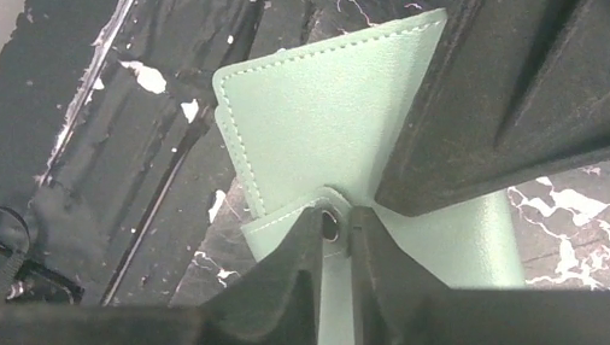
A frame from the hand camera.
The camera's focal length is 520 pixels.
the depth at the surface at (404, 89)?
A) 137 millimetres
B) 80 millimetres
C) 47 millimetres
A)
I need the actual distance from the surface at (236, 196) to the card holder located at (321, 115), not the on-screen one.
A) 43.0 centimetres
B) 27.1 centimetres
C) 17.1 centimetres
C)
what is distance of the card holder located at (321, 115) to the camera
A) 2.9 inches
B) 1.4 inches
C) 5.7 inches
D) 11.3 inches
C)
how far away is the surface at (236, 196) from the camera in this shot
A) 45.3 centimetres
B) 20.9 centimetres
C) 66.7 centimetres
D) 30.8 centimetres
D)
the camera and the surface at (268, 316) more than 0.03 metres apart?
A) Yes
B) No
A)
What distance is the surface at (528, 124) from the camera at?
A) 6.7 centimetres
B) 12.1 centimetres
B)
